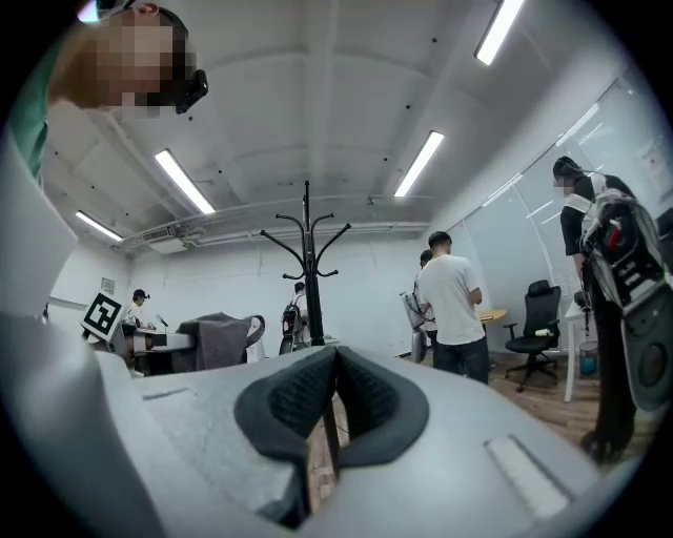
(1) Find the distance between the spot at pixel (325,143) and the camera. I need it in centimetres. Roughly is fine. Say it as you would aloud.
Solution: Two hundred thirty-six centimetres
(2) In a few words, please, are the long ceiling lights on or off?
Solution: They are on
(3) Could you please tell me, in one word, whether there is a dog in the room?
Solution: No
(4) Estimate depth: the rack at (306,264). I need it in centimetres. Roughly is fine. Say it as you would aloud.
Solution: Sixty-five centimetres
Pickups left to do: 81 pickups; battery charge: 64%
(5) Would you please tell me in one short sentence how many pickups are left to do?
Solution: There are 81 pickups left to do.
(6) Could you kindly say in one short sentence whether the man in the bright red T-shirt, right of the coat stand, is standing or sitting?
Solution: He is standing, but his T-shirt is white rather than red.
